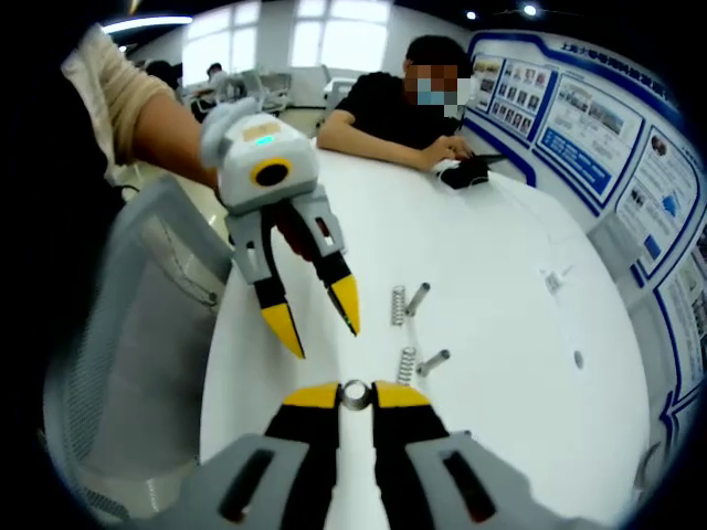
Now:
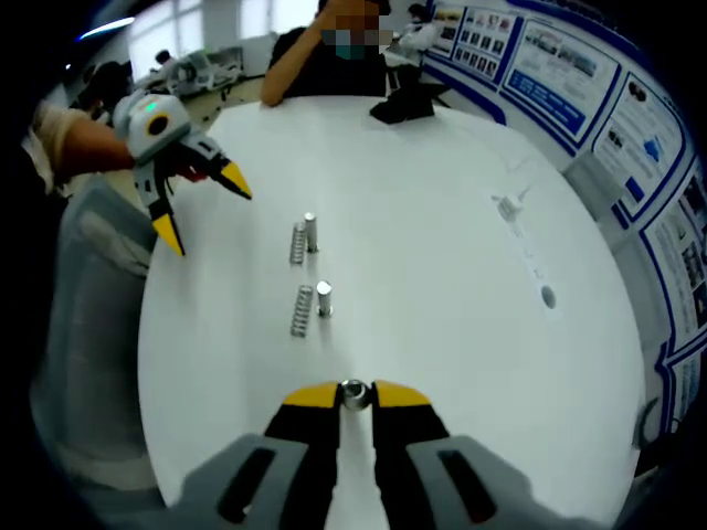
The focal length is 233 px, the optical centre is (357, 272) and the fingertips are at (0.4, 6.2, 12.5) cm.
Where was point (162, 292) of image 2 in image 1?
[233, 331]
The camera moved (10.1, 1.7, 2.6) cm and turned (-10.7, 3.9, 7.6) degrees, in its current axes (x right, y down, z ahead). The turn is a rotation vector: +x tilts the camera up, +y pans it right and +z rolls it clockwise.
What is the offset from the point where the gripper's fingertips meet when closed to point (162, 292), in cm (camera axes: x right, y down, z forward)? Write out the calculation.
Same point in image 1: (233, 331)
Lens distortion: too large to triangulate
Depth ~ 21.5 cm
Right of the camera ~ -24.3 cm
Down from the camera ~ 2.4 cm
Offset = (right, down, depth) - fingertips = (-24.3, 2.4, 21.5) - (0.4, 6.2, 12.5) = (-24.7, -3.8, 9.0) cm
Between the fingers? no
